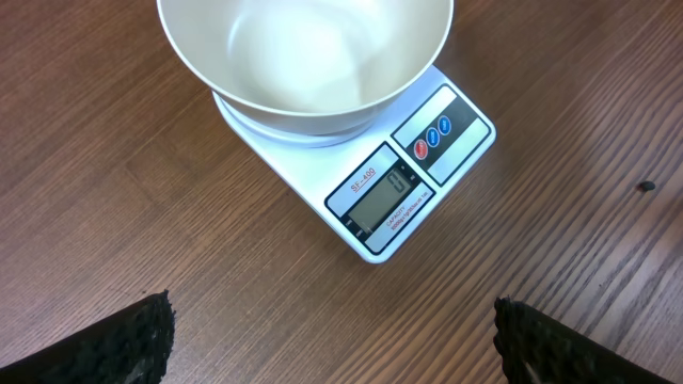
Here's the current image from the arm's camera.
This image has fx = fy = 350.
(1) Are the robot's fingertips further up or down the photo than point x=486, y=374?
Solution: up
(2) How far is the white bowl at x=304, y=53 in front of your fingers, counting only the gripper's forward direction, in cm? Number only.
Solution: 20.4
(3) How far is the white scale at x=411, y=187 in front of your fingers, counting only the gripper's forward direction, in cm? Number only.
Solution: 16.5
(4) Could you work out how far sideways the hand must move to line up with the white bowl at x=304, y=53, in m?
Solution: 0.027 left
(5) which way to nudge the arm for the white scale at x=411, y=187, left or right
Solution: right
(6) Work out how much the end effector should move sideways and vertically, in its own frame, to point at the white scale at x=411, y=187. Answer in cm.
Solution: 5.2 right / 3.8 down
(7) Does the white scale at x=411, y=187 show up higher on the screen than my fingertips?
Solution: yes
